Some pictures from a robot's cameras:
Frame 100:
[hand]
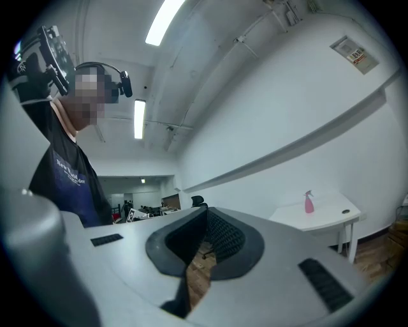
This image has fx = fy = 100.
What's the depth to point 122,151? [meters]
2.77
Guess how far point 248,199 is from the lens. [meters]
1.48
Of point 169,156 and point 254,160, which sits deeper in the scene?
point 169,156
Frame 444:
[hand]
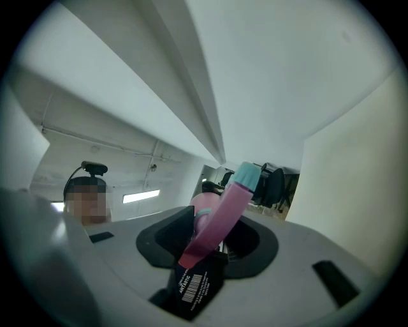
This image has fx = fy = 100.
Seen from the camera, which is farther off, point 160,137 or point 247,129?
point 160,137
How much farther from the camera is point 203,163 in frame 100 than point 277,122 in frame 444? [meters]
1.87
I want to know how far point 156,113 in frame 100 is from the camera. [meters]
2.19
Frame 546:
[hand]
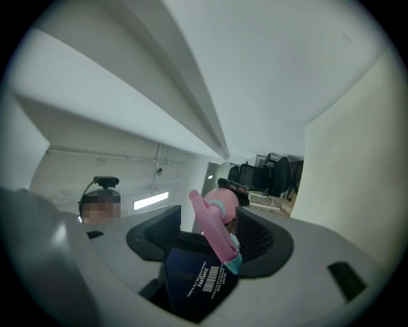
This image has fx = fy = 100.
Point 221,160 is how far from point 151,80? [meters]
3.36
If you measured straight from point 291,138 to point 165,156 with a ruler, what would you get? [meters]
2.92
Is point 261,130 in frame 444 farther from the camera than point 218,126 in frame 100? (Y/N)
N
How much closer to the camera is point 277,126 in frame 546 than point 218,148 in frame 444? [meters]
1.19
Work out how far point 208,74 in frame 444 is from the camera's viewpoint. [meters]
0.34
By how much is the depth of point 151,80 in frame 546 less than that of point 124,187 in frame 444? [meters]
1.84
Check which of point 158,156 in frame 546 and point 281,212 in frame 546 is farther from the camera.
point 158,156 in frame 546
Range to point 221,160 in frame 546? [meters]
3.54
